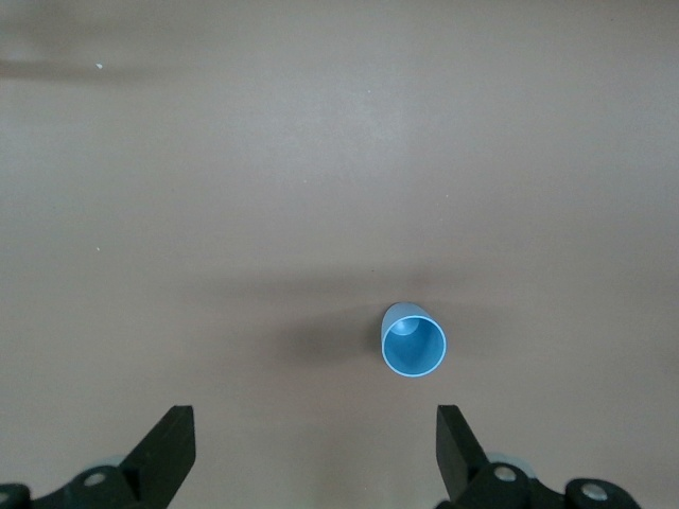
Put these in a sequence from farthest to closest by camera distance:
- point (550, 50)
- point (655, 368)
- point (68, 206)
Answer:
point (655, 368) > point (68, 206) > point (550, 50)

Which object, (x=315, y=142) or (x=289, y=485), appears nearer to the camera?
(x=315, y=142)

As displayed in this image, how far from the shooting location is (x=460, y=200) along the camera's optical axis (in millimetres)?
570

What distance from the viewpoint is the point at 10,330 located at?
604 mm

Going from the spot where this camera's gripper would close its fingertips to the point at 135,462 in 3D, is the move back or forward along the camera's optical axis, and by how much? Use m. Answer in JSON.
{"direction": "back", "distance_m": 0.048}

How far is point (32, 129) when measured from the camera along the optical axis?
0.555 meters

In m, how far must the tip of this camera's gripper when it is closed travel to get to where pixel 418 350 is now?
0.408

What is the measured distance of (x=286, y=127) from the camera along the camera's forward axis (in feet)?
1.817

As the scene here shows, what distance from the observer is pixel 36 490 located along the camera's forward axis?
649 millimetres

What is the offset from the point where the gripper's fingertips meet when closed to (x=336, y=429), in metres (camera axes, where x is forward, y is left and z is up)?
(0.466, -0.001, -0.201)

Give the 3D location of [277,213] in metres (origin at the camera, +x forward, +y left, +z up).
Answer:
(0.574, 0.091, 0.063)

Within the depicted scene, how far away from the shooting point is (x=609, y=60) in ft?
1.763

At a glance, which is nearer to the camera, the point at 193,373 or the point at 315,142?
the point at 315,142

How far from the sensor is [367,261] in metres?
0.585

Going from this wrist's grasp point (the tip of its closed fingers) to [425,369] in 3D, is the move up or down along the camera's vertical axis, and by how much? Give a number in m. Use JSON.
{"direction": "down", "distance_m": 0.074}

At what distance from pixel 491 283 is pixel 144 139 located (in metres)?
0.524

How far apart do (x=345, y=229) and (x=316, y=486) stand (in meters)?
0.410

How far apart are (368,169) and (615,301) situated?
1.338 feet

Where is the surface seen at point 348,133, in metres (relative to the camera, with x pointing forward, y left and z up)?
(0.555, -0.008, 0.170)

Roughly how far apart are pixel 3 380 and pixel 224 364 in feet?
1.107

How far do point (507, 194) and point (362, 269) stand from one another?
227 millimetres

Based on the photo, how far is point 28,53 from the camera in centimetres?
53.9

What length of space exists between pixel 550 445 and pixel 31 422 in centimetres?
80.4

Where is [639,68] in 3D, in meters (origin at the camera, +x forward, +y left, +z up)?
(0.539, -0.391, 0.252)

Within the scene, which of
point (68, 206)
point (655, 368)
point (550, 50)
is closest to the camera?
point (550, 50)

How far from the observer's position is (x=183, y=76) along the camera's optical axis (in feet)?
1.781

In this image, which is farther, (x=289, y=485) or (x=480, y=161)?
(x=289, y=485)
